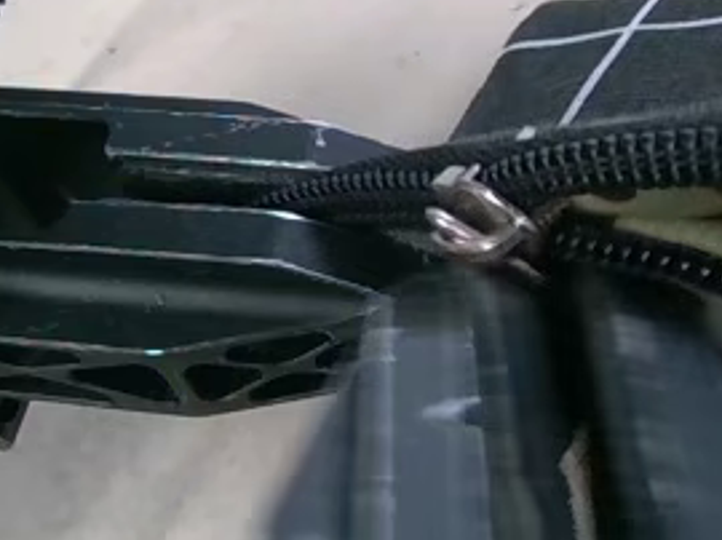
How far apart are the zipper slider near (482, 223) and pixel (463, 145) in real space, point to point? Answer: Just about 1.0 centimetres.
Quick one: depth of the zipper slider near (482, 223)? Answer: Somewhere near 8.4 centimetres.
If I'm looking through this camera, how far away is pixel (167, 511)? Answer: It's about 18.3 centimetres away.
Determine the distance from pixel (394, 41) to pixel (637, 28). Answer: About 10.8 centimetres apart.
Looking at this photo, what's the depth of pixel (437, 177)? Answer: That's 8.8 centimetres.
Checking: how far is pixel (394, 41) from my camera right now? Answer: It's roughly 21.6 centimetres from the lens.
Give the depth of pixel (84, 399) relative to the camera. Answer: I'd say 12.8 centimetres.
